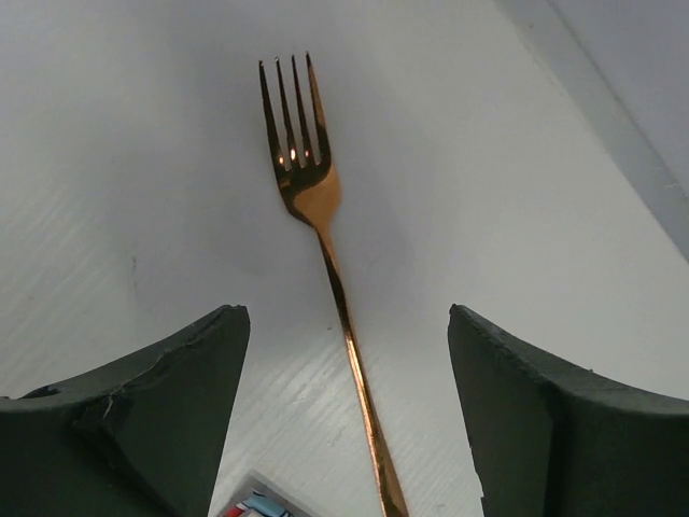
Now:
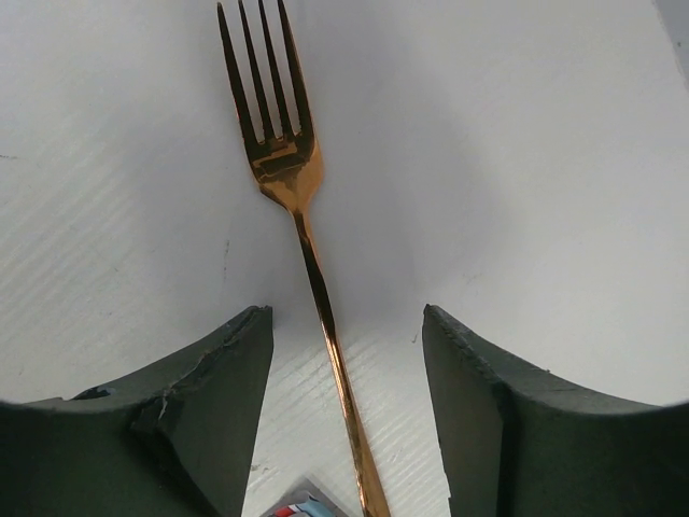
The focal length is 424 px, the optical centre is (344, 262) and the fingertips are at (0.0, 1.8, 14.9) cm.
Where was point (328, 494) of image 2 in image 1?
[278, 490]
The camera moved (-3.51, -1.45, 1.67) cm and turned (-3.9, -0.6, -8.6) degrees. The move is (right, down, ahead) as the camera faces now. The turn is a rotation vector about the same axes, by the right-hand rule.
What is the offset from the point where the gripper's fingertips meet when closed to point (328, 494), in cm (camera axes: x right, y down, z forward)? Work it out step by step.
In image 1: (278, 490)
Lens distortion: small
Corrected for the turn = (278, 490) rotated by (3.9, 0.6, 8.6) degrees = (255, 442)
Parallax in x = 255 - 328 = -73 px
Pixels from centre = 255 - 344 = -89 px
Depth = (focal length * move right - pixels from centre * move ahead) / parallax = (424 * (-3.51) - (-89) * 1.67) / (-73) = (-1488.24 - (-148.63)) / (-73) = -1339.61 / (-73) = 18.4 cm
Right of the camera = (x - centre x) * depth / focal length = (328 - 344) * 18.4 / 424 = -0.7 cm
Down from the camera = (y - centre y) * depth / focal length = (494 - 262) * 18.4 / 424 = 10.1 cm
Offset = (right, down, depth) - fingertips = (-0.7, 10.1, 18.4) - (0.0, 1.8, 14.9) = (-0.7, 8.3, 3.5) cm
If I closed now, would that point be between the fingertips? no
